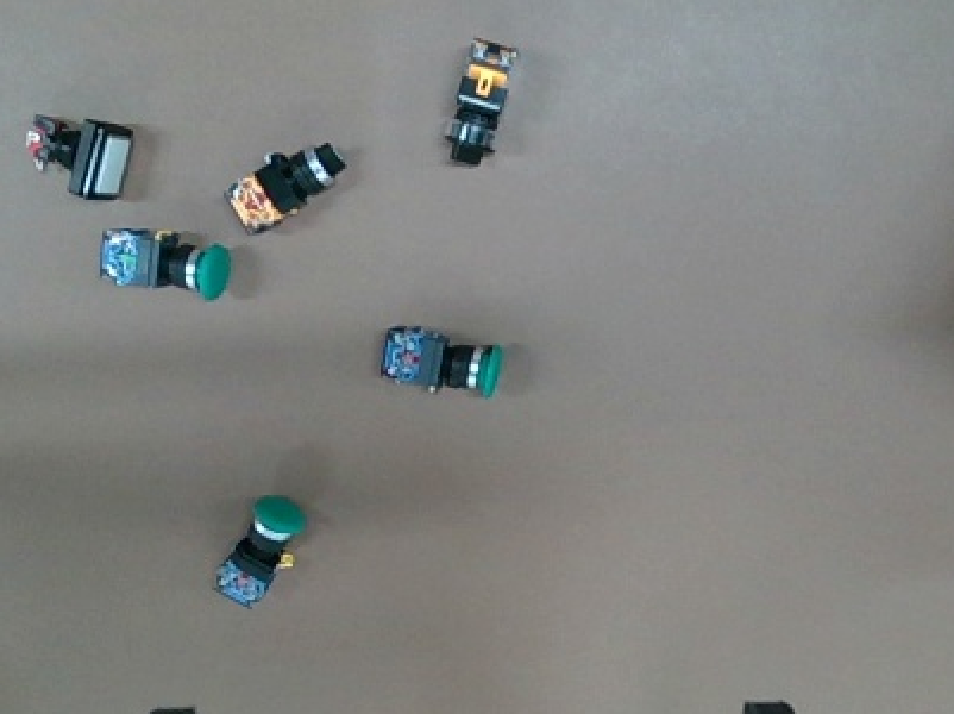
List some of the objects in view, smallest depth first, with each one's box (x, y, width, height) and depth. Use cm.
- small black cylindrical part: [447, 107, 53, 60]; 58.8 cm
- small black cylindrical part: [288, 143, 57, 59]; 60.2 cm
- small black cylindrical part: [48, 126, 33, 45]; 60.4 cm
- small black cylindrical part: [157, 243, 40, 47]; 61.7 cm
- small black cylindrical part: [443, 345, 35, 43]; 63.4 cm
- small black cylindrical part: [233, 526, 52, 43]; 66.2 cm

